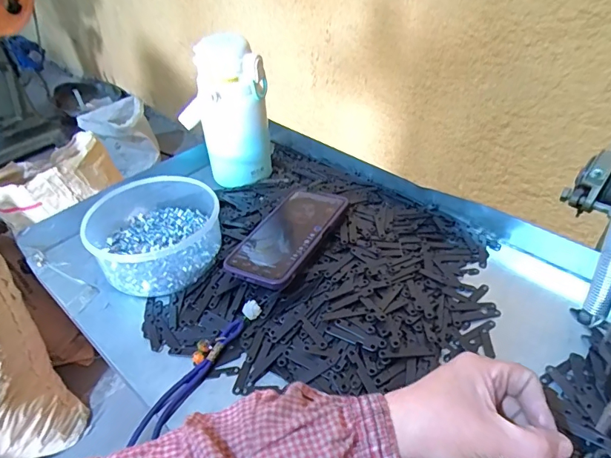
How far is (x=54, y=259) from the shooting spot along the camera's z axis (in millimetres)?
555

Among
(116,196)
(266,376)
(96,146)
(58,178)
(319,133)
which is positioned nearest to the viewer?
(266,376)

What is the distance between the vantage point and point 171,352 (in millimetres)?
433

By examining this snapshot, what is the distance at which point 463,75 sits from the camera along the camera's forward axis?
1253 millimetres

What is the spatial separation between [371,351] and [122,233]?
33.4cm

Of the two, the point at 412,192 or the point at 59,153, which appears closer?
the point at 412,192

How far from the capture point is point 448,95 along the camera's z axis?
1306 mm

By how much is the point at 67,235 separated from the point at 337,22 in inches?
48.03

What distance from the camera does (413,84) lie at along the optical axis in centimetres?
136.7

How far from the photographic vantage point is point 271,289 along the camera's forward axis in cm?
45.2

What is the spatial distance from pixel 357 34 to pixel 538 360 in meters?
1.280

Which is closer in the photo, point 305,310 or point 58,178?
point 305,310

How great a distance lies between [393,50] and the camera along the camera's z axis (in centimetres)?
136.3

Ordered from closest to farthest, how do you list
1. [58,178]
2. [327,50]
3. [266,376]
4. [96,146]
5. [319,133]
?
[266,376] < [58,178] < [96,146] < [327,50] < [319,133]

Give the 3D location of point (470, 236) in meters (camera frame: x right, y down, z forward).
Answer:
(0.199, 0.008, 0.532)

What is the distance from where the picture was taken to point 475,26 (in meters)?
1.156

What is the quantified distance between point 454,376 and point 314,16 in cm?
151.2

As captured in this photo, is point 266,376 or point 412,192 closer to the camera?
point 266,376

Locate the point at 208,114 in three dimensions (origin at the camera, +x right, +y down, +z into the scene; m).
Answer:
(-0.127, -0.150, 0.579)

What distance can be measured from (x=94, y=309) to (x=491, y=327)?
42.0 centimetres

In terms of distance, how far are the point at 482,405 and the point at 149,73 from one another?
2.809 metres

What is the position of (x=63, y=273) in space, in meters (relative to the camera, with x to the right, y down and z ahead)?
(-0.298, 0.055, 0.544)

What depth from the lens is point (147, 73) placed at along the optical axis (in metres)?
2.670
